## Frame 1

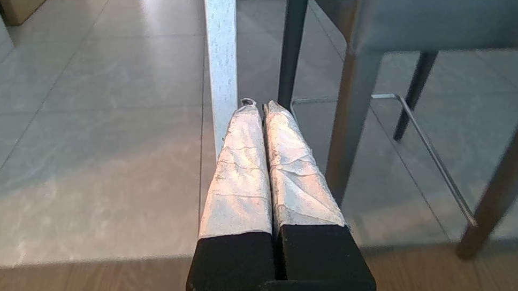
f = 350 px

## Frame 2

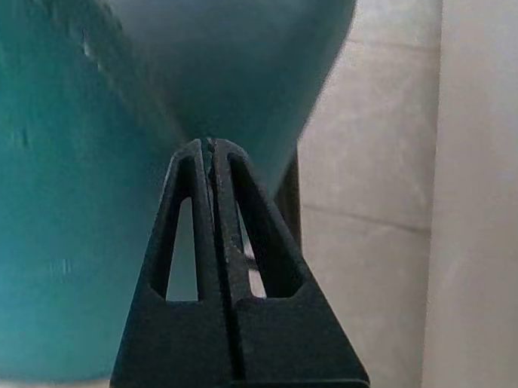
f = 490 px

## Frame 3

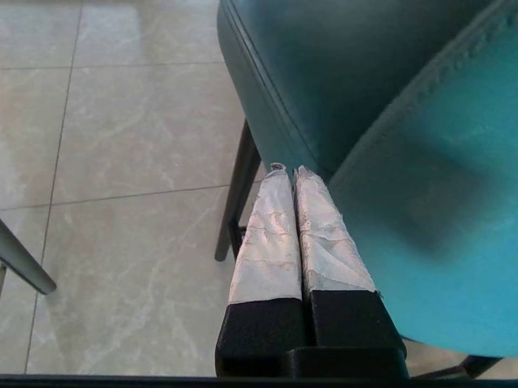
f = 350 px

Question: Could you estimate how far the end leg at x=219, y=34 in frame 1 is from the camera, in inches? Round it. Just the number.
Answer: 18

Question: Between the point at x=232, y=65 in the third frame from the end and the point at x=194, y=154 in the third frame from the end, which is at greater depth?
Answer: point at x=194, y=154 in the third frame from the end

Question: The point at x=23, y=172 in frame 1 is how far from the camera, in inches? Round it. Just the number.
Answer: 39

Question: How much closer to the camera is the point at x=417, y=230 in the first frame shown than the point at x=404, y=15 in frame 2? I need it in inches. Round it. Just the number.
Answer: 21

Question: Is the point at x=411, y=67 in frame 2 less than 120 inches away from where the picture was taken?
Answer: yes

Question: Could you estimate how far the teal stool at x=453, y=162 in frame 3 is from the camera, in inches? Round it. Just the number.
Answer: 5

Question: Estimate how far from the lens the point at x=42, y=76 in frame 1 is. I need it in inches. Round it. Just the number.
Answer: 54

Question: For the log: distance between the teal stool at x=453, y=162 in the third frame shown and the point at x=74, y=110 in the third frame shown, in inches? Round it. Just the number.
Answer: 46

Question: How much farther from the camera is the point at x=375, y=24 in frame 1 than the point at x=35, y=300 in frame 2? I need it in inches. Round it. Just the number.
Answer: 11

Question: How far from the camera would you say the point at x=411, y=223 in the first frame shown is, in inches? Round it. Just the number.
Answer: 36

